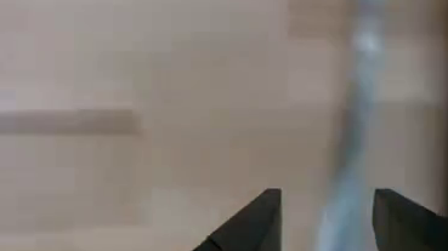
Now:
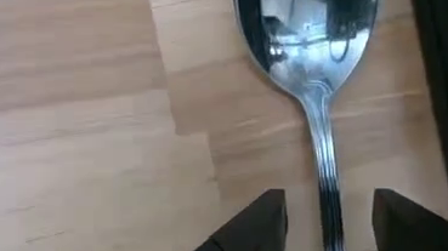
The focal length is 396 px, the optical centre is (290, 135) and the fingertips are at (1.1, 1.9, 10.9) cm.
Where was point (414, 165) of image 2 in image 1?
[438, 51]
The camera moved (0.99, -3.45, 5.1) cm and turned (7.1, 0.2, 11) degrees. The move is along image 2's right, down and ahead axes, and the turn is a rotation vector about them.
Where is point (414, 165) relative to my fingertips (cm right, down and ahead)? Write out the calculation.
Match in image 1: (438, 51)
Lens distortion: small
Corrected for the turn = (438, 51) rotated by (-7.1, -0.2, -11) degrees = (419, 75)
Shift in y = 75 - 165 = -90 px
Pixels from centre = 75 - 135 = -60 px
Depth = (focal length · move down - pixels from centre · move ahead) / shift = (396 · (-3.45) - (-60) · 5.1) / (-90) = (-1366.2 - (-306)) / (-90) = -1060.2 / (-90) = 11.8 cm
Right of the camera = (x - centre x) · depth / focal length = (414 - 290) · 11.8 / 396 = 3.7 cm
Down from the camera = (y - centre y) · depth / focal length = (165 - 135) · 11.8 / 396 = 0.9 cm
Offset = (right, down, depth) - fingertips = (3.7, 0.9, 11.8) - (1.1, 1.9, 10.9) = (2.6, -1.0, 0.9) cm
Between the fingers? maybe
